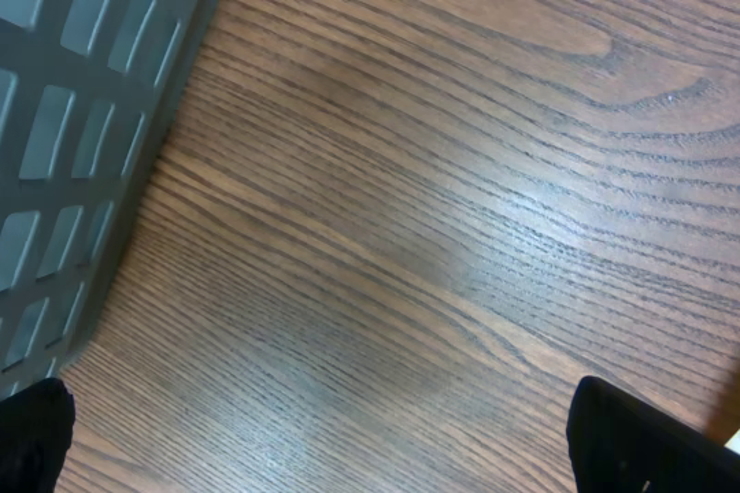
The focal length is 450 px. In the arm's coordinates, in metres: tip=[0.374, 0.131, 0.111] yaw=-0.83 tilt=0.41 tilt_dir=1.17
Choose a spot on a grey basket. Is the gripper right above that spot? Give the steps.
Grey basket: at (25, 88)
Spot straight below the gripper: (351, 298)
Gap right in the image ≈ -0.083 m
Gap up in the image ≈ 0.074 m
Image right, in the arm's axes = (cos(yaw), sin(yaw)) = (cos(-0.83), sin(-0.83)) = (0.675, -0.738)
Image up, in the arm's axes = (-sin(yaw), cos(yaw)) = (0.738, 0.675)
Move = gap right × image right + gap up × image up = -0.083 × (0.675, -0.738) + 0.074 × (0.738, 0.675) = (-0.001, 0.111) m
New position = tip + move = (0.374, 0.131) + (-0.001, 0.111) = (0.373, 0.242) m
Distance to move = √((-0.001)² + 0.111²) = 0.111 m
Lined up (within 0.02 m)? 0.111 ≥ 0.02, so no
